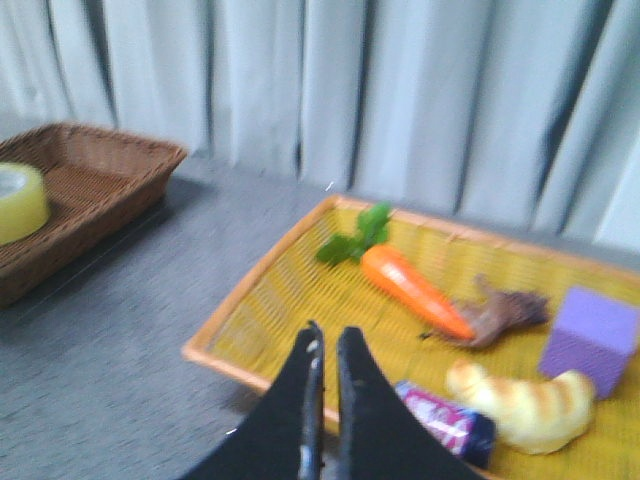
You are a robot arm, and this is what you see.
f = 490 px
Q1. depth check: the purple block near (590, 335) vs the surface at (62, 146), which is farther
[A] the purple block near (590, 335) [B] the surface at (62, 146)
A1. [B]

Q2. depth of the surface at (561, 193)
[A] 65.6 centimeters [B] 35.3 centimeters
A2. [A]

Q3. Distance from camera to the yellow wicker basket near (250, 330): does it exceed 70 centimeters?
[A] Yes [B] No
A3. [B]

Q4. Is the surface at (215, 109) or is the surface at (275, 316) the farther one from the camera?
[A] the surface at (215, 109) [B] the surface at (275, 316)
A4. [A]

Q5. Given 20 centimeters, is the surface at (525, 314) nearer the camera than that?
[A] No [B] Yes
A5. [A]

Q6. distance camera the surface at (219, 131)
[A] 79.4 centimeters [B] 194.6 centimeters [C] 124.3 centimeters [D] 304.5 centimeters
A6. [A]

